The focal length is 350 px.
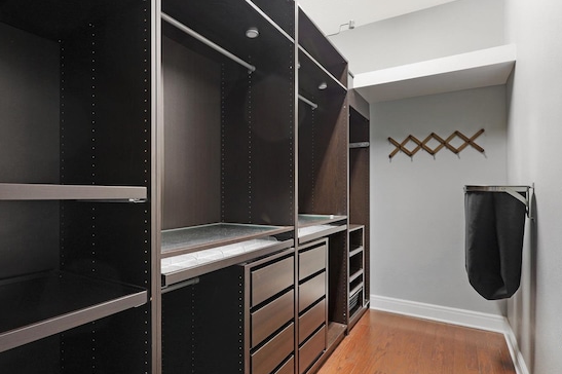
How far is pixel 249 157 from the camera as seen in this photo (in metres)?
2.05

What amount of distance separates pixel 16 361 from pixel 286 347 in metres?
1.14

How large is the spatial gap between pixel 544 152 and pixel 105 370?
6.46 ft

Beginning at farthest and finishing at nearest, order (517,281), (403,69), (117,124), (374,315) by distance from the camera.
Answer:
1. (374,315)
2. (403,69)
3. (517,281)
4. (117,124)

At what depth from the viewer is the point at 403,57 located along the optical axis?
3252 millimetres

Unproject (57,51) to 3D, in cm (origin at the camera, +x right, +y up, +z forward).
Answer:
(-84, 51, 128)

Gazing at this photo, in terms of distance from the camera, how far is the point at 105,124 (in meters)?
1.12

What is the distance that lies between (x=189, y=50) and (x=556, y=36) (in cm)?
171

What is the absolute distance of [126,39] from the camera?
1084 mm

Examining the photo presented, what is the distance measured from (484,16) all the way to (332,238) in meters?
2.23

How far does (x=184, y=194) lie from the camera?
6.33 feet

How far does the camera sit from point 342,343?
2594mm

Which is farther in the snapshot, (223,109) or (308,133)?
(308,133)

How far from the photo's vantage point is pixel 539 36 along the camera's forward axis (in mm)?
1614

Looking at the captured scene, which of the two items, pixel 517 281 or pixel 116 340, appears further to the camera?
pixel 517 281

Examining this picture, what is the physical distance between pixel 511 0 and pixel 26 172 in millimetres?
3043

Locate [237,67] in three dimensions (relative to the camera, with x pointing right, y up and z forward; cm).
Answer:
(-26, 71, 207)

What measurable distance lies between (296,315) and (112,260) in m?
1.10

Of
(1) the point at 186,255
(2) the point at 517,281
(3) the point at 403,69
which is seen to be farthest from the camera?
(3) the point at 403,69

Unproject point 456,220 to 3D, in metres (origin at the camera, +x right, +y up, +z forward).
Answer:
(1.52, -0.29, 3.05)

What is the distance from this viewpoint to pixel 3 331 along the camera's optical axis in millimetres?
738

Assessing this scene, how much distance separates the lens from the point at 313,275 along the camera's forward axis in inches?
83.3

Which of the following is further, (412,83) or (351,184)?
(351,184)
